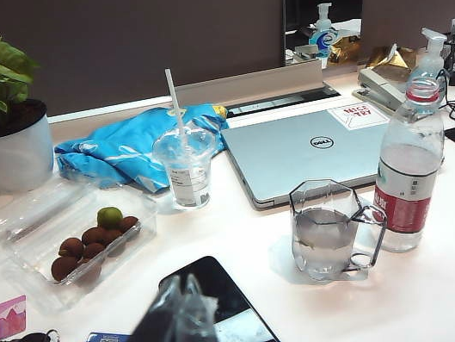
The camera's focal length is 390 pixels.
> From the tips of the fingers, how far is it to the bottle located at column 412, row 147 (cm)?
40.4
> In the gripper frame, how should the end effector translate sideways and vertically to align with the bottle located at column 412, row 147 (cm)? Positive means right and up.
(21.8, -14.1)
